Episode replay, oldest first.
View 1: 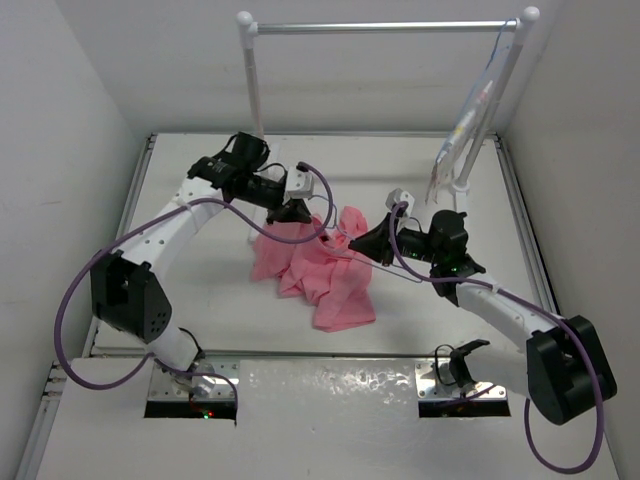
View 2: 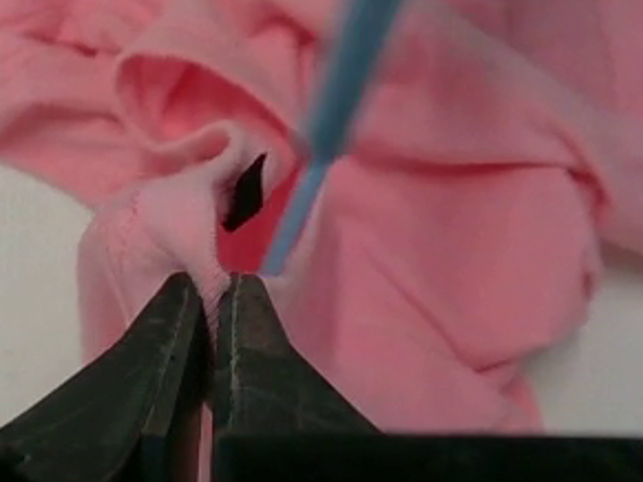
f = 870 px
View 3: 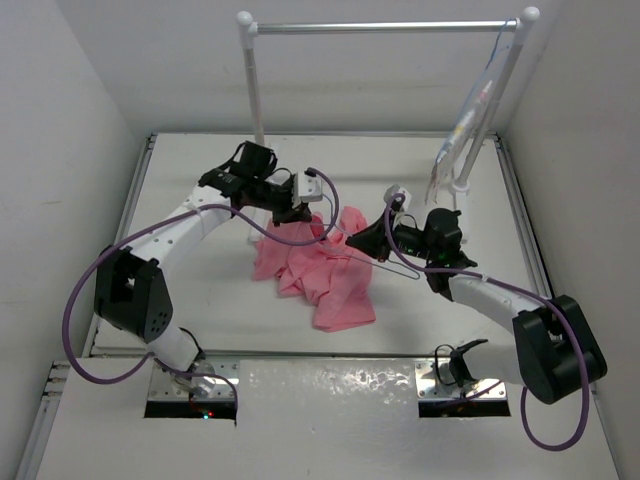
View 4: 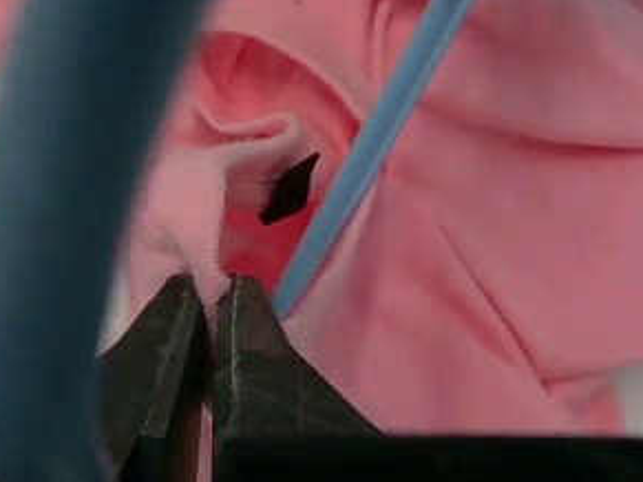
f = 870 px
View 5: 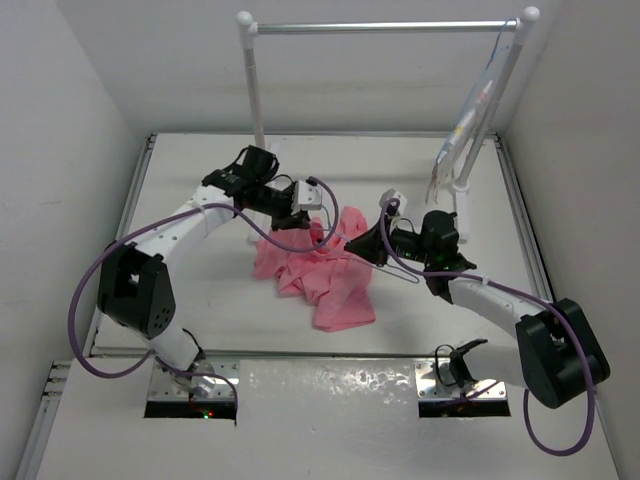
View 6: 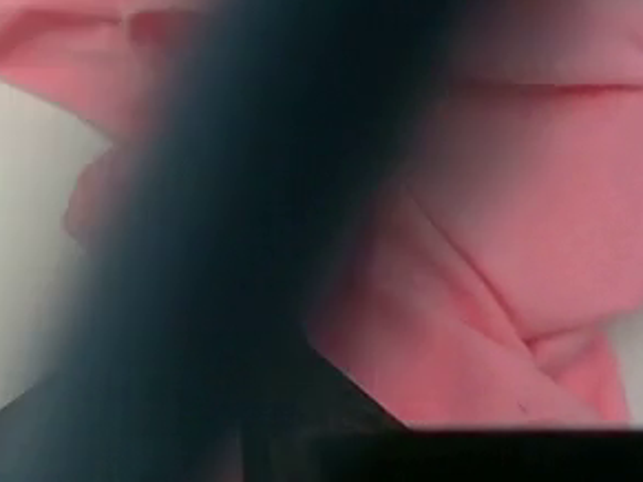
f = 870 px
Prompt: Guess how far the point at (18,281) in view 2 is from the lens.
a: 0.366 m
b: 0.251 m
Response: a: 0.366 m

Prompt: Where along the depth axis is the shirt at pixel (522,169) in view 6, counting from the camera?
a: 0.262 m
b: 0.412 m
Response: a: 0.262 m

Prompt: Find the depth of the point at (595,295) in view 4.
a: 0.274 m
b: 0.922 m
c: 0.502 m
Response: a: 0.274 m

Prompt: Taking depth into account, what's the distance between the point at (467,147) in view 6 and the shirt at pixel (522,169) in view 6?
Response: 0.018 m

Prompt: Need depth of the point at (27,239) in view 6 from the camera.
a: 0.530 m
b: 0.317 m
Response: b: 0.317 m

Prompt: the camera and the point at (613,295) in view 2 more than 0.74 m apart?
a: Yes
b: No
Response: b: No

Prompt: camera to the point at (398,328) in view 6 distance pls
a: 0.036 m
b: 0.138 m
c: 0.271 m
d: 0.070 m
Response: c: 0.271 m

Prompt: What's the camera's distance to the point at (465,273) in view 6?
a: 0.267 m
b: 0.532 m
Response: a: 0.267 m

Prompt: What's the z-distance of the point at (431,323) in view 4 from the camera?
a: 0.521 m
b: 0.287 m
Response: b: 0.287 m

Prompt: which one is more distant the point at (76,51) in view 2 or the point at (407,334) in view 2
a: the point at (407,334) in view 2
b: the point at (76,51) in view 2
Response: b: the point at (76,51) in view 2

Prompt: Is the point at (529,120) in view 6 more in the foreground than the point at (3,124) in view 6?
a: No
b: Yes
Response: b: Yes

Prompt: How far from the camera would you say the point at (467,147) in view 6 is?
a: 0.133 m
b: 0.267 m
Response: b: 0.267 m

